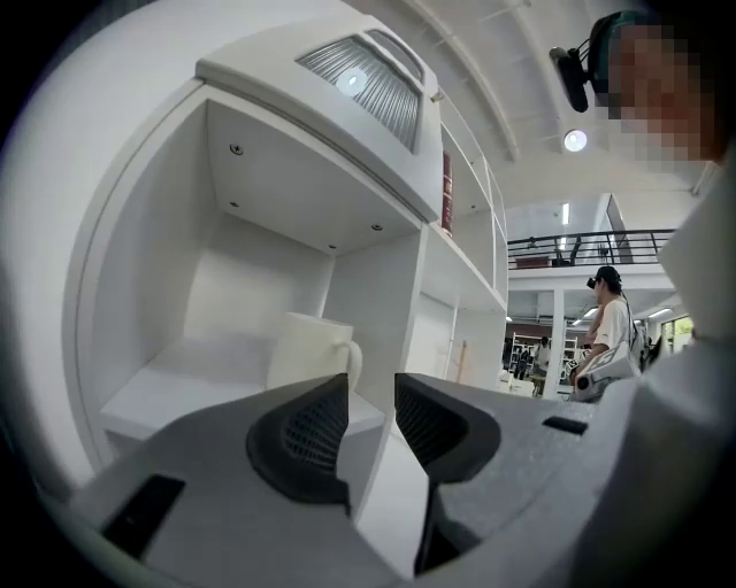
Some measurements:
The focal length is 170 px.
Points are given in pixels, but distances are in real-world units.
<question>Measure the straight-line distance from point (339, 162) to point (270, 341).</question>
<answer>Approximately 0.316 m.</answer>
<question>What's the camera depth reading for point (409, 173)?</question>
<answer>Close to 0.167 m.</answer>
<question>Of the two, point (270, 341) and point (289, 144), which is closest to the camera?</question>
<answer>Point (289, 144) sits closer.</answer>
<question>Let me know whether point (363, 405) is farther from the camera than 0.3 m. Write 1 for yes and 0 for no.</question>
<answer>0</answer>
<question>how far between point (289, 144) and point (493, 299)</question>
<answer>Around 0.620 m.</answer>
